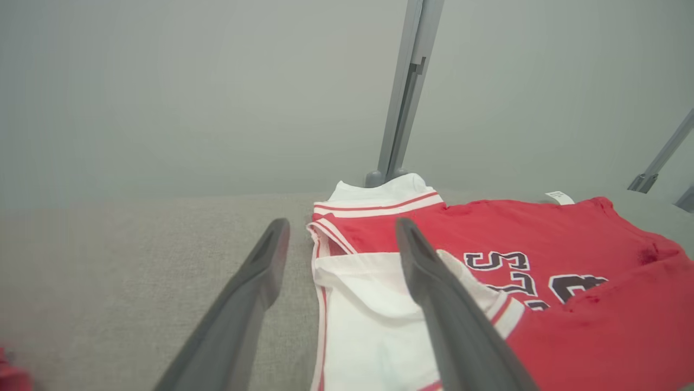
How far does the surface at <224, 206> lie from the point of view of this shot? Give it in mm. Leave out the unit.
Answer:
294
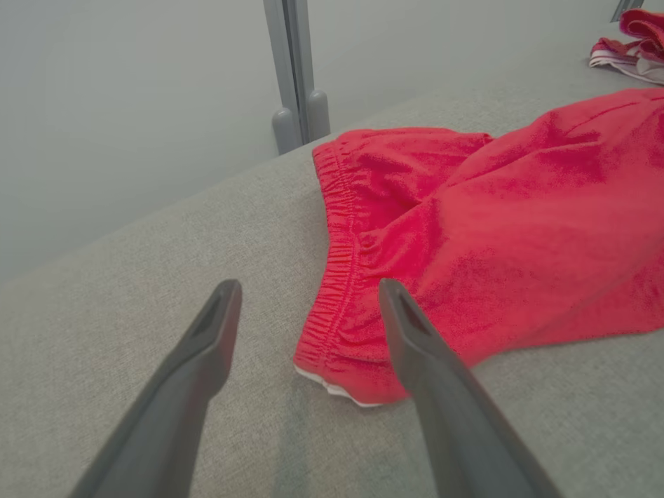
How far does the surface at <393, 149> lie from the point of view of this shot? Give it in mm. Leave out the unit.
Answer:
215
